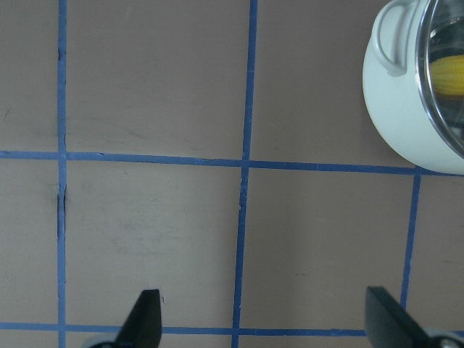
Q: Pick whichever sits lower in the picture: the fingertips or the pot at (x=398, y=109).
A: The fingertips
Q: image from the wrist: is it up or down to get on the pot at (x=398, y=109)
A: Up
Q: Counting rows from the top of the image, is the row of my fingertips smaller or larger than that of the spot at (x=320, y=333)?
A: Smaller
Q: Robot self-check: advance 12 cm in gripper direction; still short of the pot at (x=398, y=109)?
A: Yes
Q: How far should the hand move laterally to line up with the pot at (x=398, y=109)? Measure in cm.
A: Right 16.2 cm
